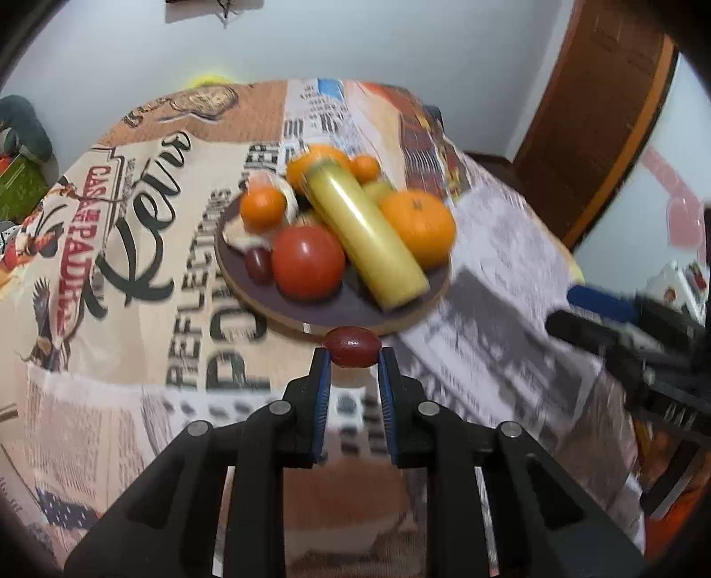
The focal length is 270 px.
(1) Which of point <305, 419> and point <201, 391> is the camera farther from?
A) point <305, 419>
B) point <201, 391>
Solution: B)
(2) Need depth of point <145, 307> from the camera.
A) 70.6 centimetres
B) 7.6 centimetres
C) 33.6 centimetres
D) 16.0 centimetres
Solution: D)
(3) What's the range from the camera to point <525, 351>?
A) 38.7 centimetres
B) 76.8 centimetres
C) 19.5 centimetres
D) 152.6 centimetres
Solution: C)
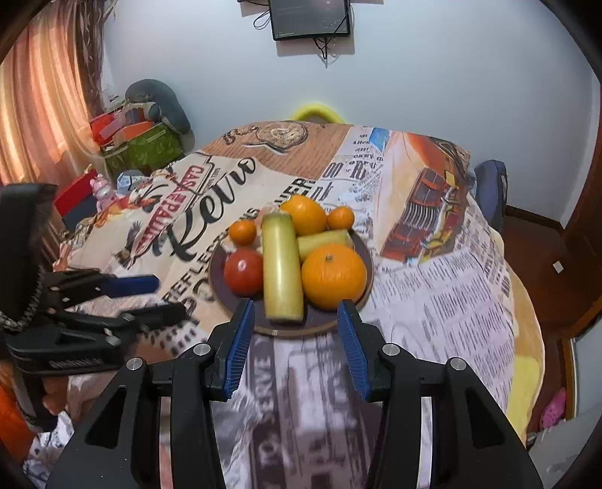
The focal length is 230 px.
(4) Which of point <370, 87> and point <231, 280> is the camera farther from?
A) point <231, 280>
B) point <370, 87>
Solution: B)
(5) Need depth of point <396, 92> from the camera.
A) 46.5 centimetres
B) 93.1 centimetres
Solution: B)
(6) What's the range from the camera to point <212, 236>?
A) 33.6 centimetres
B) 21.4 centimetres
C) 52.9 centimetres
Solution: A)
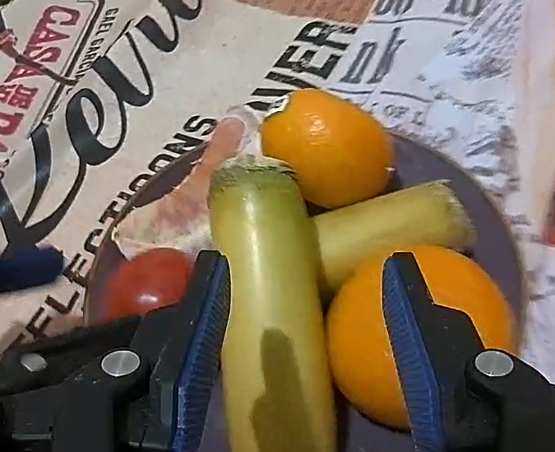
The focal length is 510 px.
(7) Which of point <373, 123> and point <426, 140> is the camera farther from?
A) point <426, 140>
B) point <373, 123>
Solution: A)
(8) Need depth of point <494, 134> from the camera.
A) 8.8 centimetres
B) 18.0 centimetres
C) 25.7 centimetres
D) 12.5 centimetres
Solution: C)
(9) What's the range from the camera to point <315, 313>?
A) 32.9 centimetres
B) 17.1 centimetres
Solution: B)
